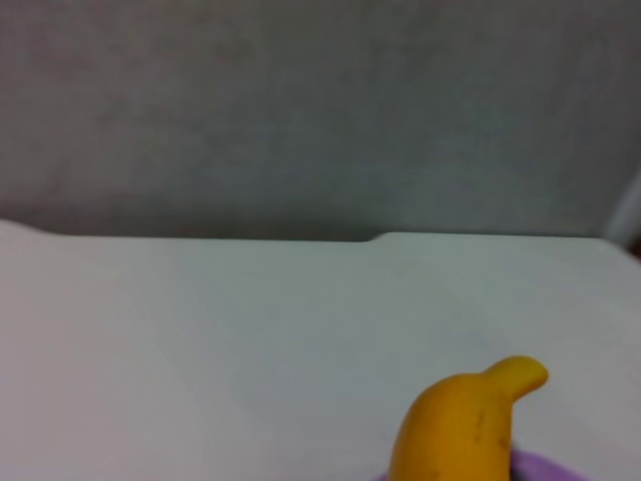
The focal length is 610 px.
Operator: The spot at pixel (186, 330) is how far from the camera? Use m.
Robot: 0.440 m
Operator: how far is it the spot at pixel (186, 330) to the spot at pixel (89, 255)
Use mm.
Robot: 109 mm
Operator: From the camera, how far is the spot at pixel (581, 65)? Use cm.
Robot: 66.2 cm
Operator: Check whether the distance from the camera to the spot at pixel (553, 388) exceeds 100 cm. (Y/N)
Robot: N
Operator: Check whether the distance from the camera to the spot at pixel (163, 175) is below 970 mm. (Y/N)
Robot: Y
